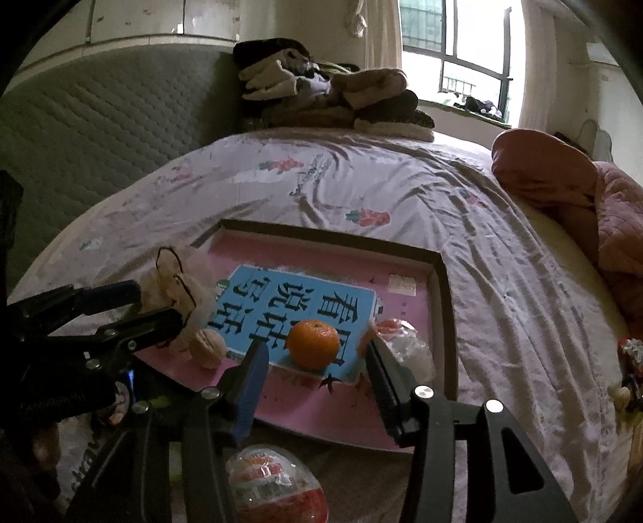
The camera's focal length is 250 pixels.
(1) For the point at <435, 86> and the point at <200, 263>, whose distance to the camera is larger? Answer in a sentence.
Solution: The point at <435, 86> is further away.
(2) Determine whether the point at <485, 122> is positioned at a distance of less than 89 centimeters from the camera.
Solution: nope
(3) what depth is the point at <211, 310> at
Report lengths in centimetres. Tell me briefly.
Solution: Depth: 20.5 centimeters.
